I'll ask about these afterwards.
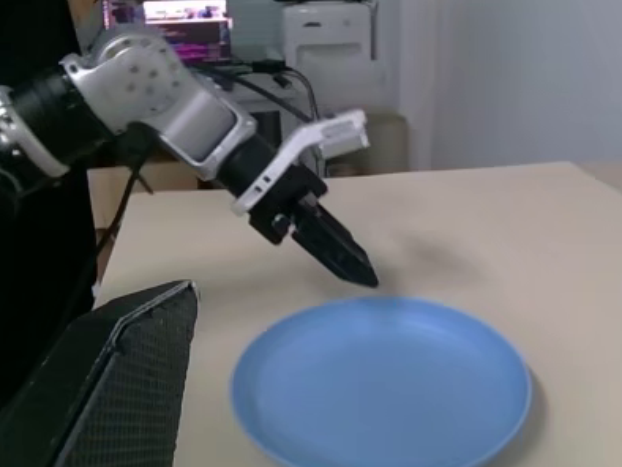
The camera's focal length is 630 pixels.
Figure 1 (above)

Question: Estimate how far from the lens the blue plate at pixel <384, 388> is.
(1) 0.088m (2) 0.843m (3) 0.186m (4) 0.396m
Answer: 4

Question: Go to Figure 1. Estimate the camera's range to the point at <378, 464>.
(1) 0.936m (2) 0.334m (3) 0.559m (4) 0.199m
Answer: 2

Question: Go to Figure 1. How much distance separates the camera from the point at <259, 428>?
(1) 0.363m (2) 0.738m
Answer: 1

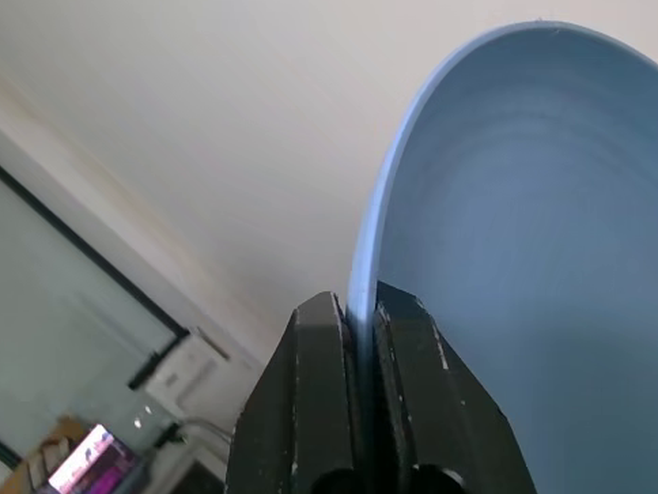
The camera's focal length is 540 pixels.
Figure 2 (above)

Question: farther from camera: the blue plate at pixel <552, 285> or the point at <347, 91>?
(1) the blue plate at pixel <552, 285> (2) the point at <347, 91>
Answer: 2

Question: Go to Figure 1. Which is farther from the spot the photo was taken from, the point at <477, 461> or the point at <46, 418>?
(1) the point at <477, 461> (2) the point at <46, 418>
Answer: 1

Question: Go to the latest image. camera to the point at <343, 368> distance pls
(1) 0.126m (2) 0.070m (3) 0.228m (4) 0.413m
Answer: 2

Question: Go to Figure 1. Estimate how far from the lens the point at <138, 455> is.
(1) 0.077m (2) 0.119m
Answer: 1

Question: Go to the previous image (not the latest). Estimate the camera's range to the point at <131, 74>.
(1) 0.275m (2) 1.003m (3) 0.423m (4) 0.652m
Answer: 3

